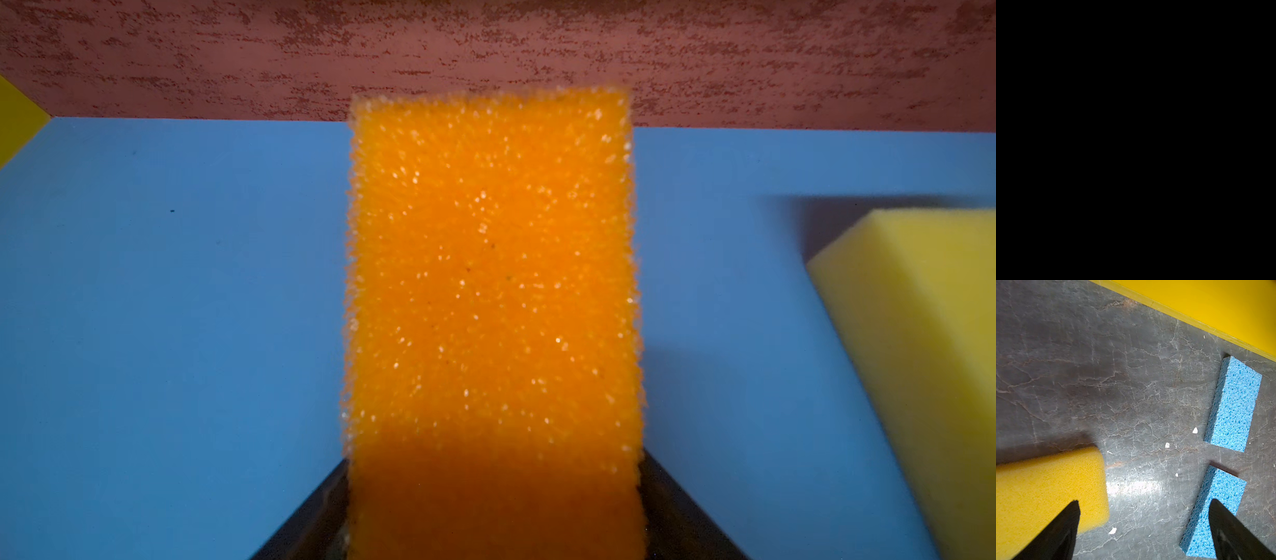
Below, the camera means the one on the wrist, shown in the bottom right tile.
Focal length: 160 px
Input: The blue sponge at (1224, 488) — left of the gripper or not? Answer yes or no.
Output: no
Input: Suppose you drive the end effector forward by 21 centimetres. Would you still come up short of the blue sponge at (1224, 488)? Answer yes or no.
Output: no
